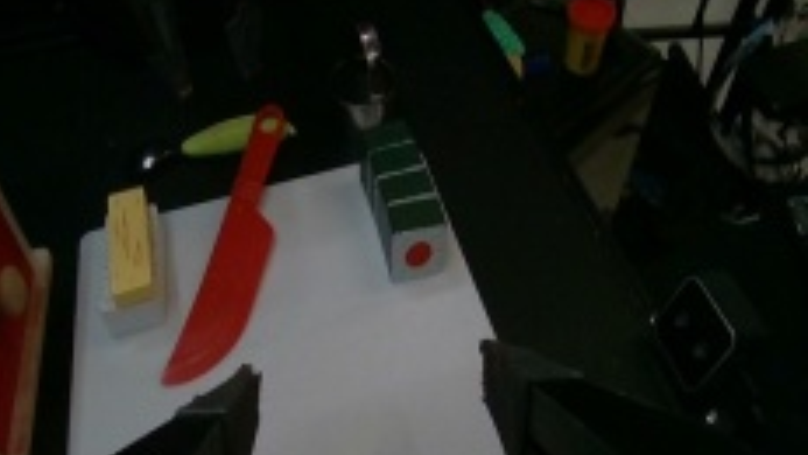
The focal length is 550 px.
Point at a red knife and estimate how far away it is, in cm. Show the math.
Pixel: (232, 281)
Edge pixels: (195, 375), (285, 125)
Size in the image = sqrt((285 - 195)^2 + (375 - 125)^2) = 266 px
True size: about 18.1 cm
Distance = focal length * true size / size in the image = 550 * 18.1 / 266 = 37.4 cm
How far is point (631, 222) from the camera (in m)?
1.300
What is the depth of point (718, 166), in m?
1.354
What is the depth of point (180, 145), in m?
0.457
